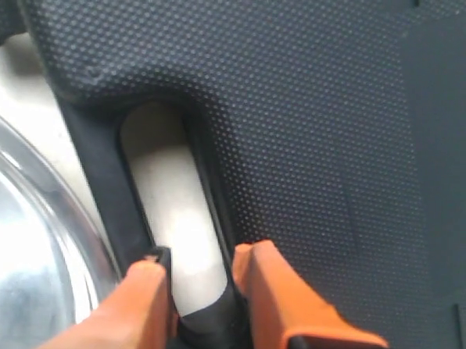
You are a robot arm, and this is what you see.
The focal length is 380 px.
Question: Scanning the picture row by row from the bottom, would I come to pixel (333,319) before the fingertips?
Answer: Yes.

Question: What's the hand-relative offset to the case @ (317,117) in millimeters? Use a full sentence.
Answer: Expressed in the hand's own frame, the displacement to the case @ (317,117) is 35 mm to the right, 44 mm up and 23 mm forward.

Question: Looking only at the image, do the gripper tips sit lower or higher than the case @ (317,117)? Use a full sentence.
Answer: The gripper tips are lower in the image.

